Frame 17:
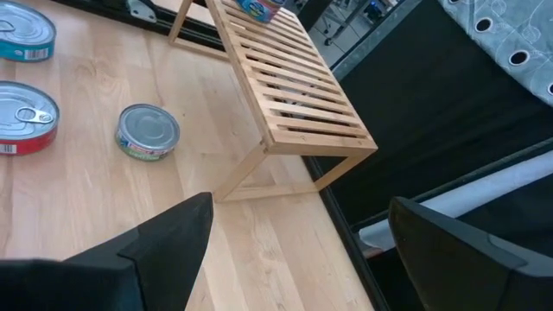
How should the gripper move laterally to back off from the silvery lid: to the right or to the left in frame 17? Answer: right
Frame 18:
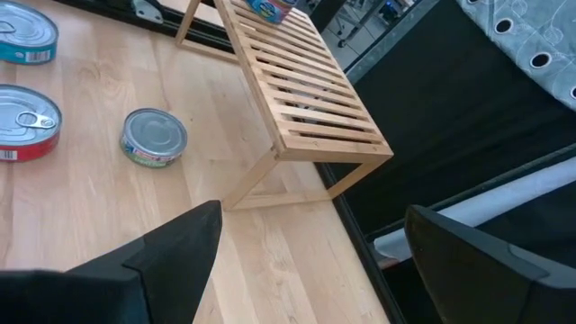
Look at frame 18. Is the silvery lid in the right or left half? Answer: left
